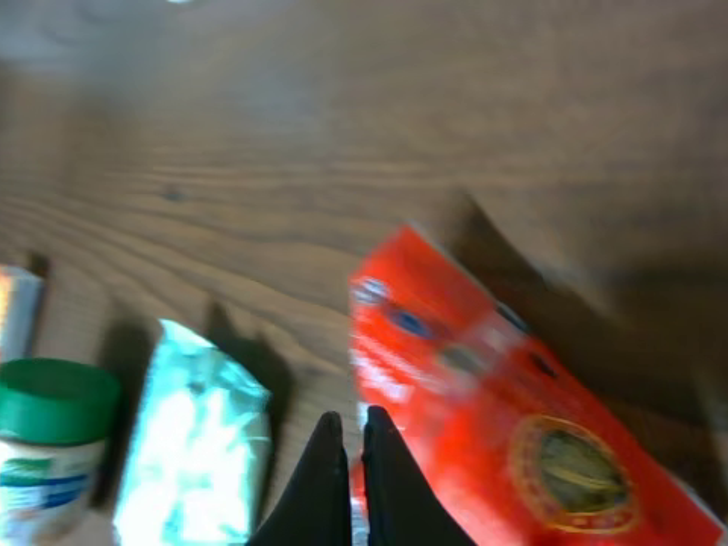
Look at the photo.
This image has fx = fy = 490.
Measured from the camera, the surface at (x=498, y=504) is 11.3 centimeters away.
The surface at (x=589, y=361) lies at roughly 14.8 centimeters from the camera.
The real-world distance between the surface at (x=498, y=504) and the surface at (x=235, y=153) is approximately 21.2 centimeters.
